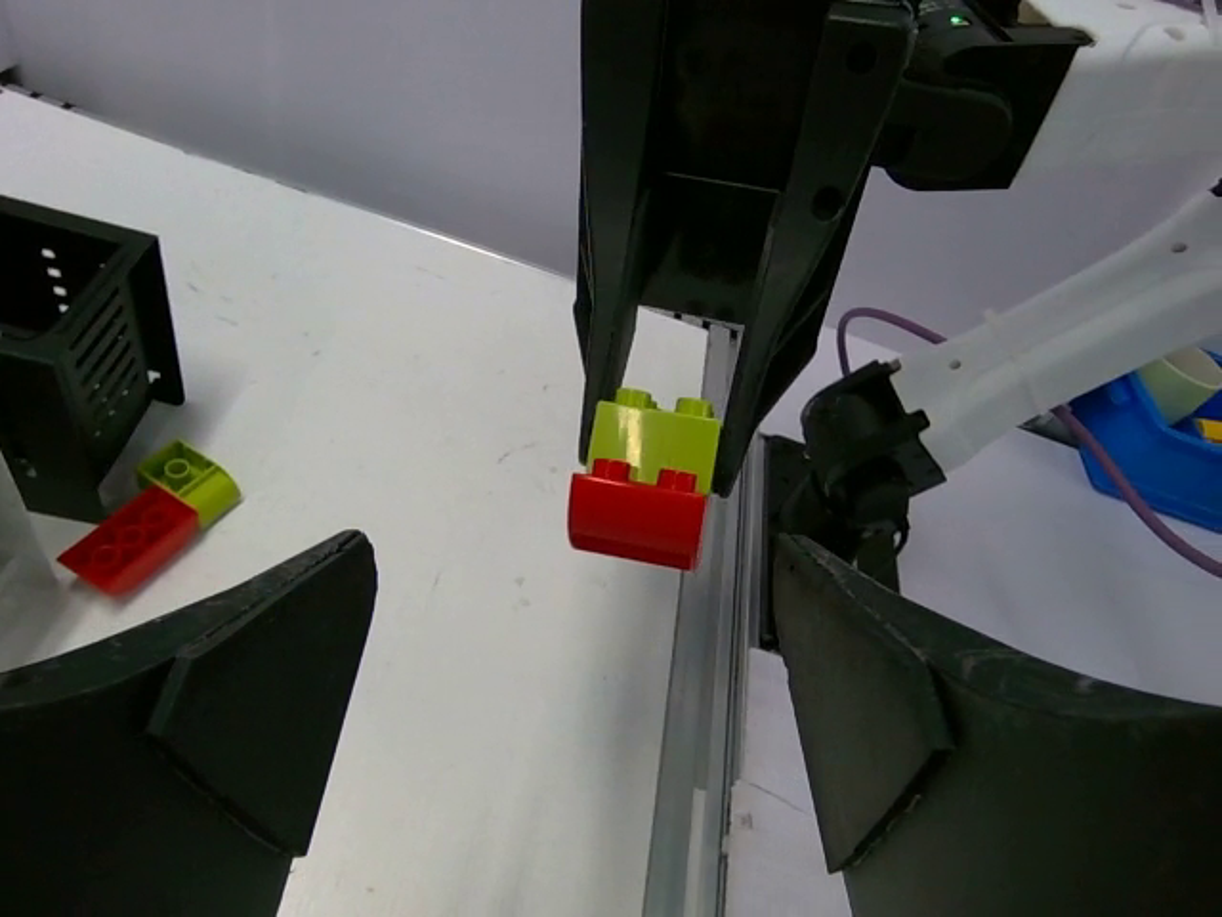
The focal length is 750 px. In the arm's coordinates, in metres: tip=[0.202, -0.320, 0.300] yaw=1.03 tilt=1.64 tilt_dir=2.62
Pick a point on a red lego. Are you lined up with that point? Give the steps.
Red lego: at (631, 520)
Spot straight below the gripper: (416, 905)
Error right in the picture ≈ 0.018 m
Error up in the picture ≈ 0.022 m
Picture right, in the arm's axes = (cos(yaw), sin(yaw)) = (cos(1.03), sin(1.03)) = (0.515, 0.857)
Picture up, in the arm's axes = (-sin(yaw), cos(yaw)) = (-0.857, 0.515)
Move = error right × picture right + error up × picture up = 0.018 × (0.515, 0.857) + 0.022 × (-0.857, 0.515) = (-0.010, 0.027) m
Target = tip + move = (0.202, -0.320) + (-0.010, 0.027) = (0.192, -0.293) m
Length of the move = √((-0.010)² + 0.027²) = 0.029 m
Lined up (within 0.02 m)? 0.029 ≥ 0.02, so no
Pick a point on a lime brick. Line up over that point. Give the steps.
Lime brick: at (180, 469)
Spot straight below the gripper: (416, 905)
Error right in the picture ≈ -0.179 m
Error up in the picture ≈ 0.212 m
Picture right, in the arm's axes = (cos(yaw), sin(yaw)) = (cos(1.03), sin(1.03)) = (0.515, 0.857)
Picture up, in the arm's axes = (-sin(yaw), cos(yaw)) = (-0.857, 0.515)
Move = error right × picture right + error up × picture up = -0.179 × (0.515, 0.857) + 0.212 × (-0.857, 0.515) = (-0.274, -0.044) m
Target = tip + move = (0.202, -0.320) + (-0.274, -0.044) = (-0.072, -0.364) m
Length of the move = √((-0.274)² + (-0.044)²) = 0.278 m
Lined up already (within 0.02 m)? 0.278 ≥ 0.02, so no
